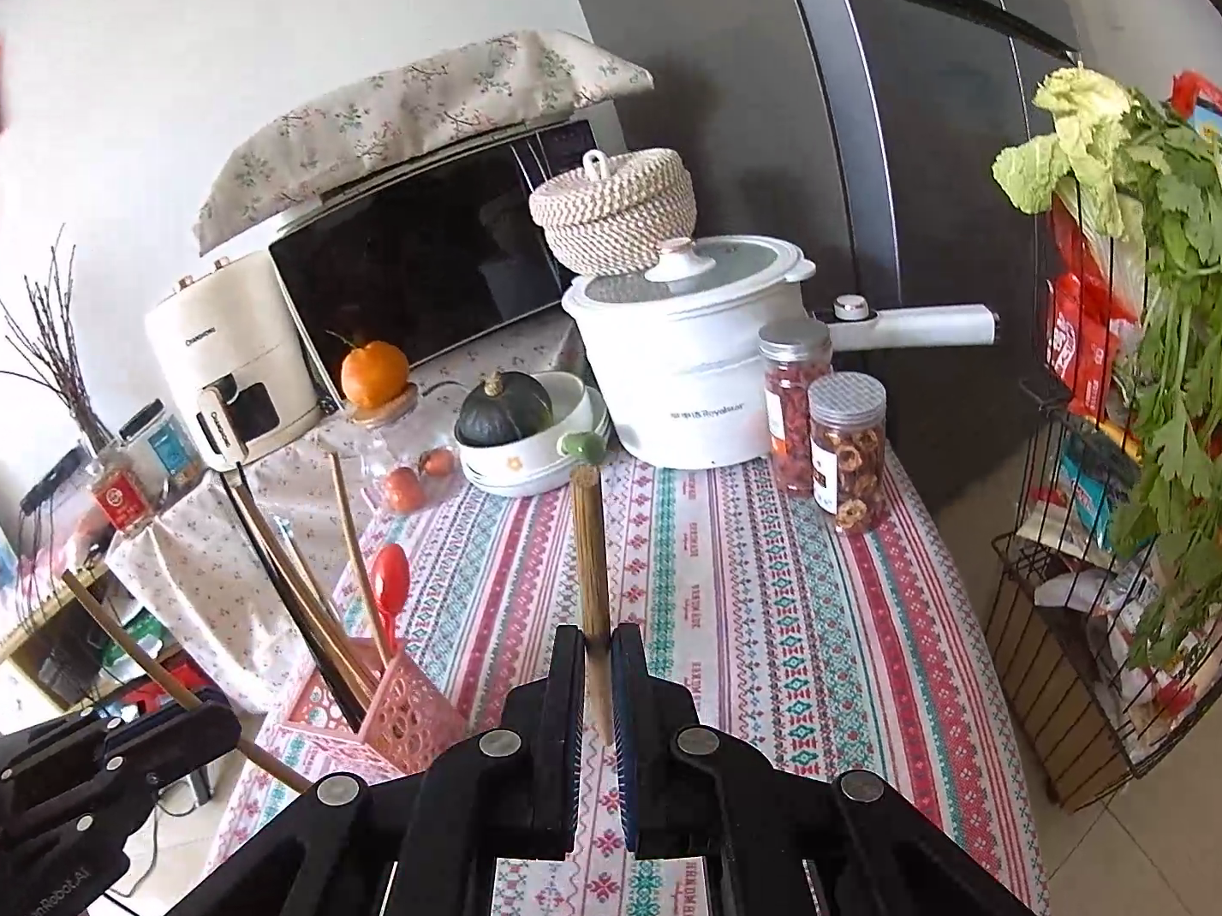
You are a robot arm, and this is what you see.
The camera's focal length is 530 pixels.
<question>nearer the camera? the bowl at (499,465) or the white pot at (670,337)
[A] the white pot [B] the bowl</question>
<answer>[A]</answer>
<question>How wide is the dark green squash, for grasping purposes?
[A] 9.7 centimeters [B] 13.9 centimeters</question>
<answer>[A]</answer>
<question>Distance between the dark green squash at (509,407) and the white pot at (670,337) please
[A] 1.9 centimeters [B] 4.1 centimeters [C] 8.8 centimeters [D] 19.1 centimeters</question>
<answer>[D]</answer>
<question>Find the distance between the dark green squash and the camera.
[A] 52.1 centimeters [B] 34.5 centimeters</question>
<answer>[A]</answer>
